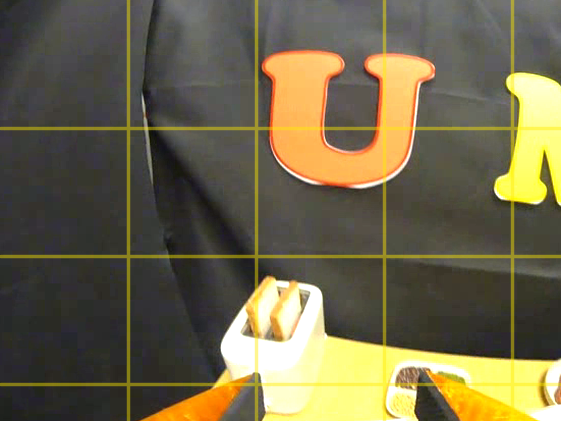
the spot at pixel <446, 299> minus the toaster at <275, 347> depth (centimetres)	19
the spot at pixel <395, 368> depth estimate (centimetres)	49
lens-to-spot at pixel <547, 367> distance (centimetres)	41
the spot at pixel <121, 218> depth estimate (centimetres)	62
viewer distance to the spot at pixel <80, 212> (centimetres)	55
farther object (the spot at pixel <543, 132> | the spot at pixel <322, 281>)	spot at pixel <322, 281>
